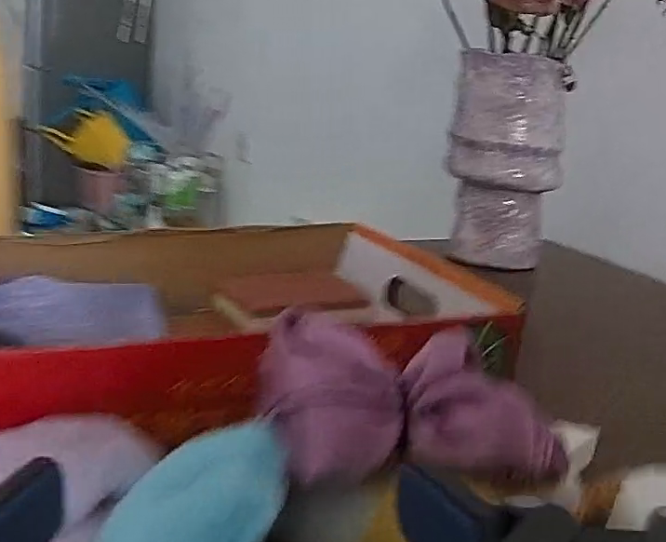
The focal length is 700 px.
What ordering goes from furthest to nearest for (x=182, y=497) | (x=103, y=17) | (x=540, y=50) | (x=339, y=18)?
(x=103, y=17) > (x=339, y=18) > (x=540, y=50) > (x=182, y=497)

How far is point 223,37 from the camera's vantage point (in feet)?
6.932

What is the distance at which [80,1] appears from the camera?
8.893 ft

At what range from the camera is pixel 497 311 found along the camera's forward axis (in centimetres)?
39.8

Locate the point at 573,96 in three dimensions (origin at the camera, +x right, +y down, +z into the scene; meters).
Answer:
(0.337, -0.240, 0.906)

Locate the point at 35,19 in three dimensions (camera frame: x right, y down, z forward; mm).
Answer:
(-1261, -1117, 2700)

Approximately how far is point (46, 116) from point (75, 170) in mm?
281

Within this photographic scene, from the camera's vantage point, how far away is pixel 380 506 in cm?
22.2

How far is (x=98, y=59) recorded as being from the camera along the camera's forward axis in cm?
282.1

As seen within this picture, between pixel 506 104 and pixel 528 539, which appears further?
pixel 506 104

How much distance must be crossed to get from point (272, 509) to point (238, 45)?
1974mm

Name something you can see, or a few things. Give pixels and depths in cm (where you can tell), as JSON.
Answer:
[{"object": "lavender cloth", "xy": [52, 450]}, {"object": "purple bow", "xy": [384, 410], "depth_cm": 22.6}, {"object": "red cardboard box", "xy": [71, 391], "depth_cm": 28.0}]

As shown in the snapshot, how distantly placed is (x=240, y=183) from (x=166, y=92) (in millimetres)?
907

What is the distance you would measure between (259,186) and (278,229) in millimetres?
1410

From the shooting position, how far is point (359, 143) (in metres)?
1.448

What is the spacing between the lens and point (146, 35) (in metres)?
2.883

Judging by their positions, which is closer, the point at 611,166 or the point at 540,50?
the point at 540,50

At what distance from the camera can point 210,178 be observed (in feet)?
7.008
